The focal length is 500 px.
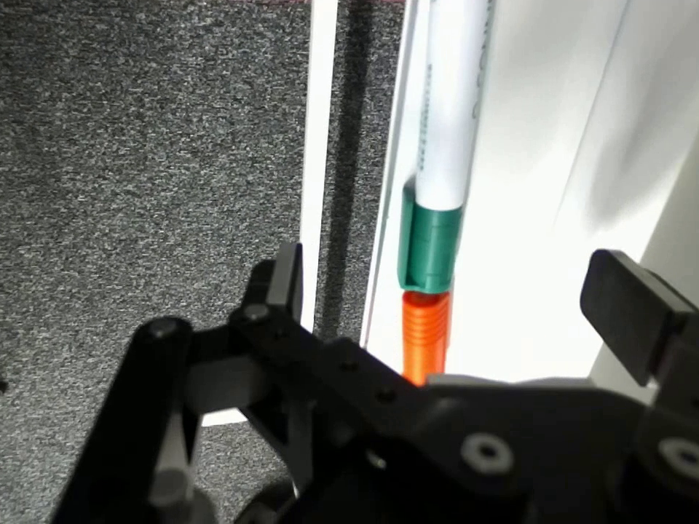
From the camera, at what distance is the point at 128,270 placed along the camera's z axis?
0.873m

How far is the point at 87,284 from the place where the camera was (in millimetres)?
865

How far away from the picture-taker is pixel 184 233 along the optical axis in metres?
0.865

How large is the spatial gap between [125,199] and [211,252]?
171mm

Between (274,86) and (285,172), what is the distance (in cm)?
14.6

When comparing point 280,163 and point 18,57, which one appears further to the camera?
point 280,163

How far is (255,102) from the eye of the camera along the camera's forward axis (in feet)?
2.575

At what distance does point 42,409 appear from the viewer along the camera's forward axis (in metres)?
0.976

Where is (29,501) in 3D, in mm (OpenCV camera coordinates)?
(-721, 541, 1093)

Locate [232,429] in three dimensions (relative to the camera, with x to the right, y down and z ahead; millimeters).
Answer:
(-270, 387, 1140)

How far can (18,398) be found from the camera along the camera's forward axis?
3.114 ft

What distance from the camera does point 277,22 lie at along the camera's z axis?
73.6cm

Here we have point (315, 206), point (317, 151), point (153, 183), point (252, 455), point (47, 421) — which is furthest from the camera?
point (252, 455)

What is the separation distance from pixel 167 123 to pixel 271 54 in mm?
193

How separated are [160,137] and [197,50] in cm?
14.5

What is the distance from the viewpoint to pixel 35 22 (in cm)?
65.5

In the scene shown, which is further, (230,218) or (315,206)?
(230,218)
